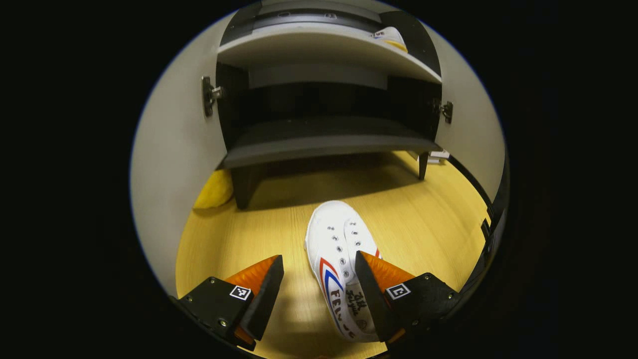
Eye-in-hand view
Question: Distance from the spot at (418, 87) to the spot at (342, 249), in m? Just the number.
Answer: 0.430

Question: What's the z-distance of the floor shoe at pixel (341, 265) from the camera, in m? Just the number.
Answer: 0.141

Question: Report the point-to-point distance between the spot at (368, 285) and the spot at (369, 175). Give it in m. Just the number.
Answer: 0.290

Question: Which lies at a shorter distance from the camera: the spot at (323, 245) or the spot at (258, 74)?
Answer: spot at (323, 245)

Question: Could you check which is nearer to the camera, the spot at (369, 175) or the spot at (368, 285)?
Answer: spot at (368, 285)

